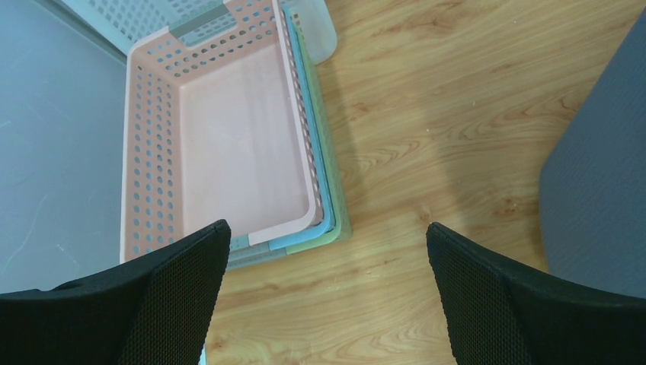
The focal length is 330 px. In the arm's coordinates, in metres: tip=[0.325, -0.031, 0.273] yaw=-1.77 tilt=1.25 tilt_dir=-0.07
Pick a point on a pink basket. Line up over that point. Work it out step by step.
Pink basket: pixel (219, 160)
Spot straight below the gripper: (404, 276)
Error right in the image ≈ -0.217 m
Error up in the image ≈ 0.140 m
Image right, in the arm's axes = (cos(yaw), sin(yaw)) = (cos(-1.77), sin(-1.77)) = (-0.198, -0.980)
Image up, in the arm's axes = (-sin(yaw), cos(yaw)) = (0.980, -0.198)
Move = error right × image right + error up × image up = -0.217 × (-0.198, -0.980) + 0.140 × (0.980, -0.198) = (0.180, 0.185) m
New position = tip + move = (0.325, -0.031) + (0.180, 0.185) = (0.505, 0.154) m
Length of the move = √(0.180² + 0.185²) = 0.258 m
Lined up before the move (within 0.02 m)? 0.258 ≥ 0.02, so no
